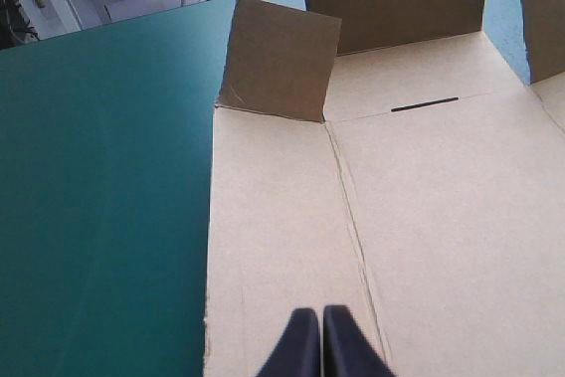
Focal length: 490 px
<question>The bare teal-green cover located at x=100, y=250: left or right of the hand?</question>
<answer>Left.</answer>
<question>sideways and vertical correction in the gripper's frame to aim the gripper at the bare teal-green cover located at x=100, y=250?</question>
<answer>0.158m to the left and 0.083m down.</answer>
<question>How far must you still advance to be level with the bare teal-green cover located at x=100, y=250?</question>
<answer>0.235m.</answer>
